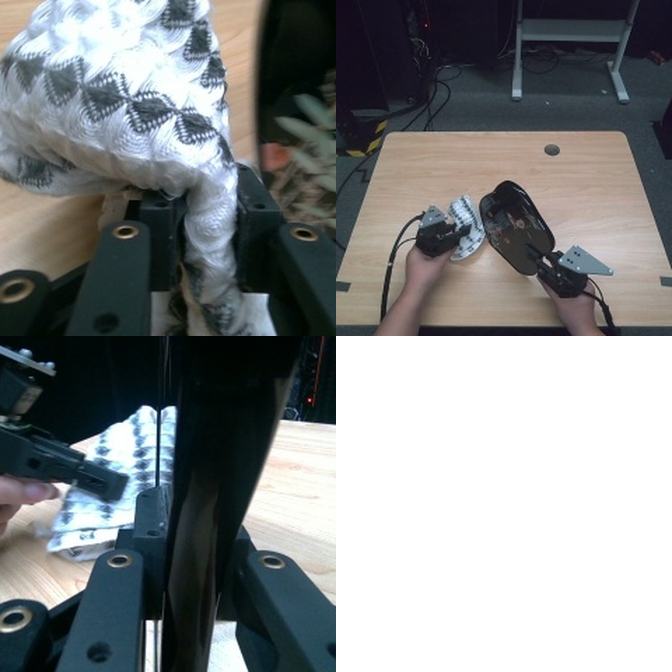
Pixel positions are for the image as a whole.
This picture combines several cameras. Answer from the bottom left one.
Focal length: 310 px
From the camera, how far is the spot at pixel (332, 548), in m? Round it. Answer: 0.25 meters.
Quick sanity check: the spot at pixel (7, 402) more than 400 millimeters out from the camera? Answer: No.
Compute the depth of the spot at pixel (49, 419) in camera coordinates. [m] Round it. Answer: 1.13 meters.
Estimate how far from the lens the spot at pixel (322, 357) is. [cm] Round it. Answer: 161 centimeters.
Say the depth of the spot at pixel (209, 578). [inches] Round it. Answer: 3 inches.
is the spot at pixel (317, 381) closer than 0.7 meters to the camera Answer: No.
